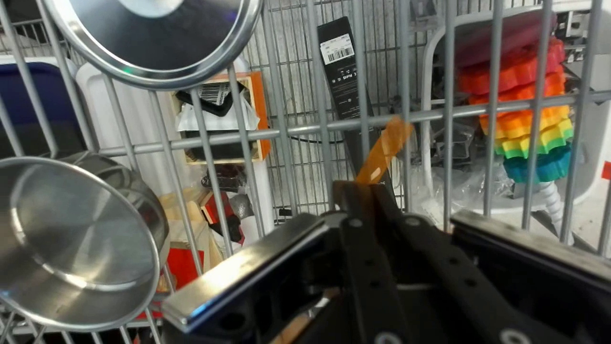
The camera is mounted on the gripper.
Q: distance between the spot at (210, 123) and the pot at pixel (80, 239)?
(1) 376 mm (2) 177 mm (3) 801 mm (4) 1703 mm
1
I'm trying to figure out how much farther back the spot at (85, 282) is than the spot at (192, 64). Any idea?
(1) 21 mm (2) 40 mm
2
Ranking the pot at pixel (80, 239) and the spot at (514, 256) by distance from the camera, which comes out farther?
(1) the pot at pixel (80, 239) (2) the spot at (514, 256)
1
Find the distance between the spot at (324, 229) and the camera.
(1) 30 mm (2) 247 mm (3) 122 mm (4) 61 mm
3
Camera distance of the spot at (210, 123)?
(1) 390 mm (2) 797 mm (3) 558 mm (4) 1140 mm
3
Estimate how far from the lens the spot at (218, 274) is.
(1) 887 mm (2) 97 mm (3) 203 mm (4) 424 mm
2
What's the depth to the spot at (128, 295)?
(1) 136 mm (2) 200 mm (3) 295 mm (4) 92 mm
2
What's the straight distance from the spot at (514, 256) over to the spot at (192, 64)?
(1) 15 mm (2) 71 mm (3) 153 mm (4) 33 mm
3
